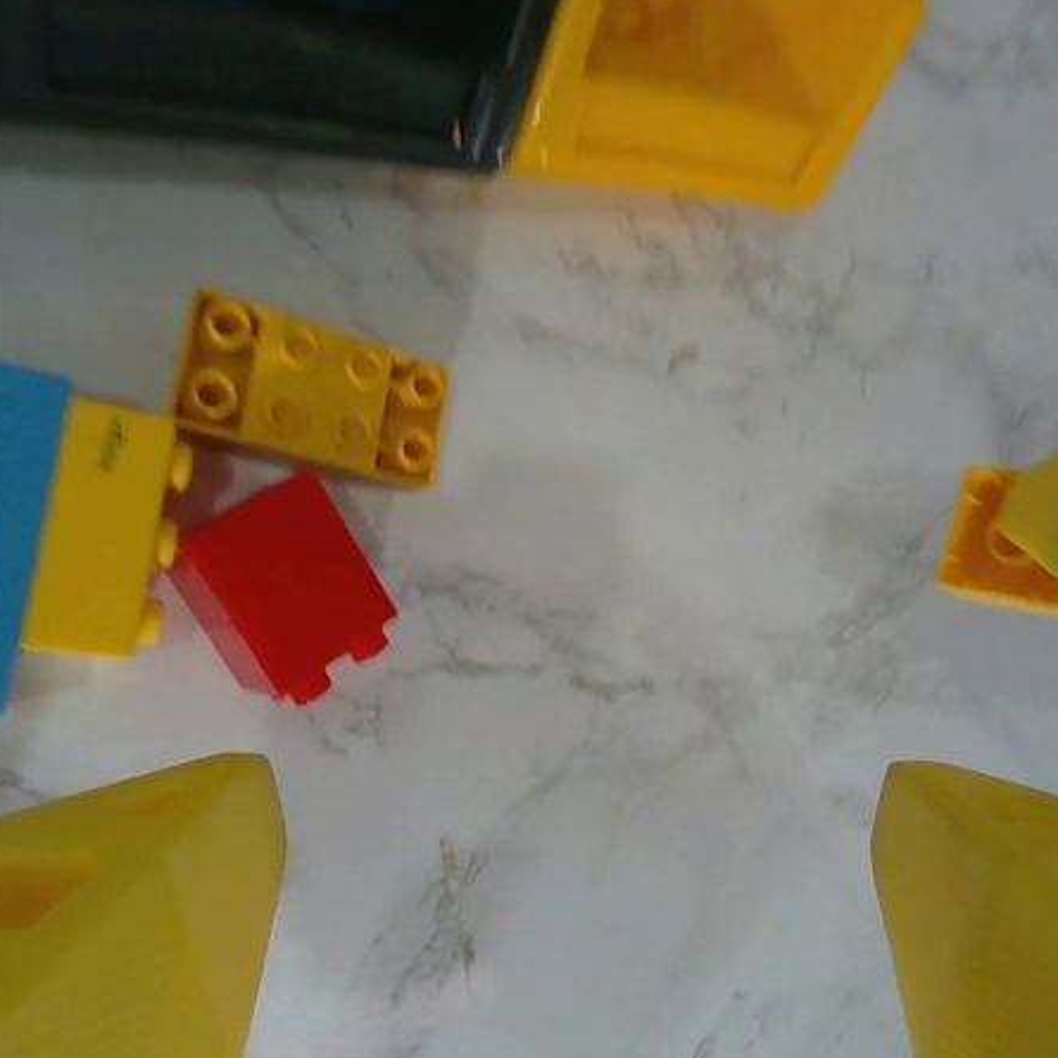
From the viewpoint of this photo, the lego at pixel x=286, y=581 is 19.4 centimetres away.
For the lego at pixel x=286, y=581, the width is 3.8 centimetres.
